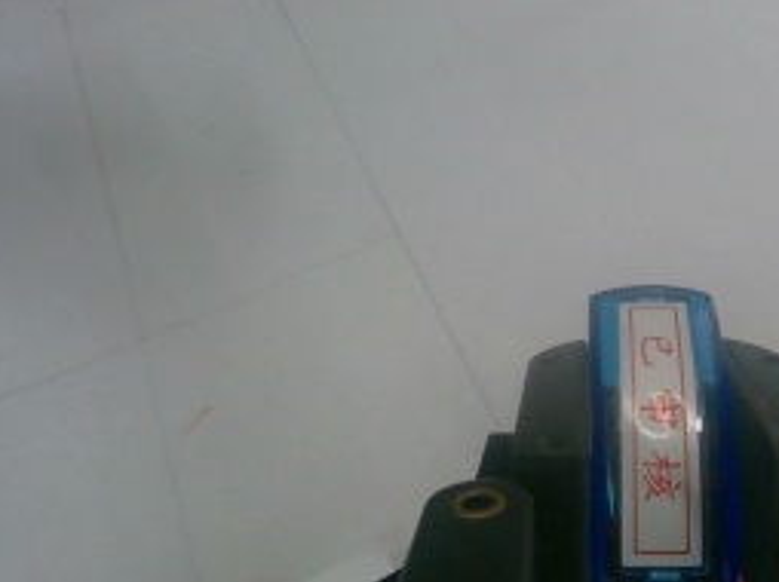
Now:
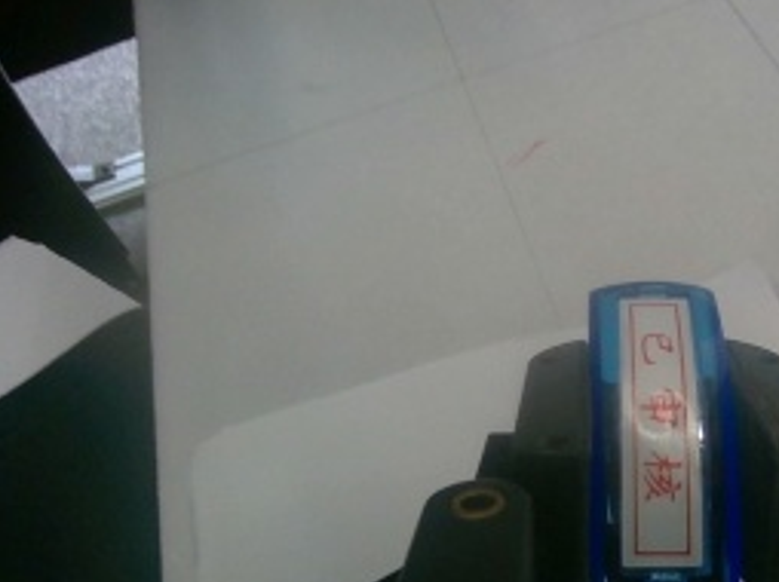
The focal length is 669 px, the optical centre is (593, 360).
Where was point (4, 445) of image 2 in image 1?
out of view
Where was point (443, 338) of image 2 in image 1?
out of view
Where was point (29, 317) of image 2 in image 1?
out of view
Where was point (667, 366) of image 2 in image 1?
moved
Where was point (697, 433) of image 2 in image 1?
moved
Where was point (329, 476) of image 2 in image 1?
out of view
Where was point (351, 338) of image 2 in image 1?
out of view
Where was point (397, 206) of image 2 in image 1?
[55, 491]
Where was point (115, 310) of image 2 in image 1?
out of view
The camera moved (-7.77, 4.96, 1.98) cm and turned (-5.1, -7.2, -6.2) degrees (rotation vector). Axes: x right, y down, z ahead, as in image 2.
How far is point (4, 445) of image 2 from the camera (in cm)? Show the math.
In image 1: out of view, so can't triangulate
Depth ≈ 18.8 cm
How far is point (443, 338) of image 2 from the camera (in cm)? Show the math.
In image 1: out of view, so can't triangulate
Depth ≈ 17.5 cm
